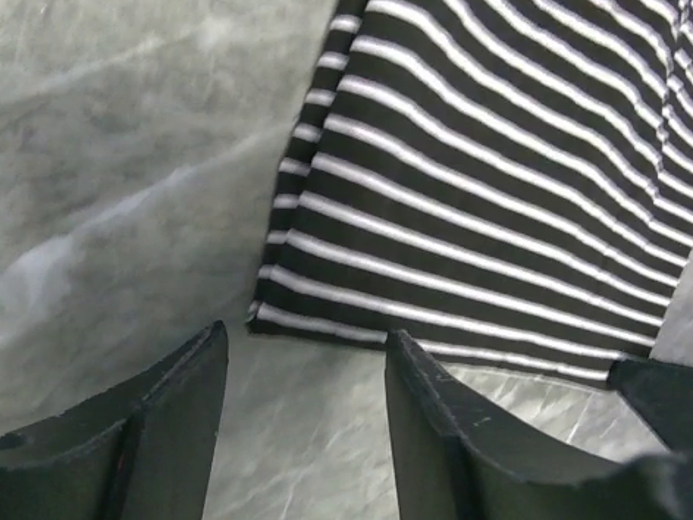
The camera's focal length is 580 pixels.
the surface at [646, 178] camera distance - 22.5 cm
nearest to cam (the surface at [651, 9]|the surface at [568, 340]) - the surface at [651, 9]
depth to the surface at [53, 453] - 6.7 cm
depth reading for the surface at [162, 256] - 13.7 cm
depth of the surface at [640, 348] - 26.6 cm
the surface at [555, 301] depth value - 21.3 cm
Euclidean distance the surface at [640, 348] to the surface at [162, 256] - 22.4 cm
the surface at [651, 9] / the surface at [53, 453] distance - 20.9 cm
